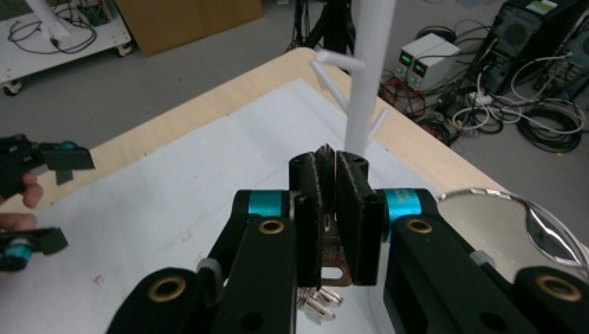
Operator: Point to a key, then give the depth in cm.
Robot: (332, 262), 10 centimeters
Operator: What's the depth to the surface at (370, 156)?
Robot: Roughly 39 centimeters.
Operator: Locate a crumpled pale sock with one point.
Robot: I can't answer that: there isn't a crumpled pale sock in the photo.
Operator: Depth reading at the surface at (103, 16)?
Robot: Looks like 178 centimeters.
